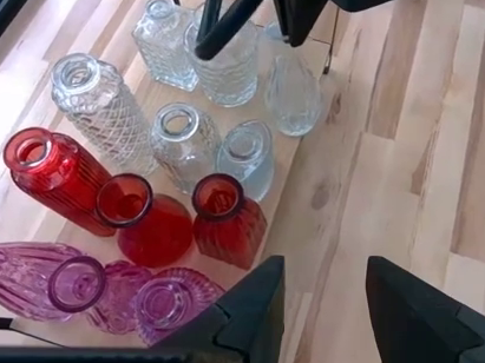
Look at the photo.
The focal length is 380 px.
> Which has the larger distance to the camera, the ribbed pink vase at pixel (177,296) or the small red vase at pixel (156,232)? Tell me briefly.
The small red vase is the farther one.
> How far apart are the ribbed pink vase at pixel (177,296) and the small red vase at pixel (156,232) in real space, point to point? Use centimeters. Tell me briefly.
~9.5 cm
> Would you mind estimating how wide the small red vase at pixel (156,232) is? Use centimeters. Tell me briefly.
The small red vase at pixel (156,232): about 5.9 cm.
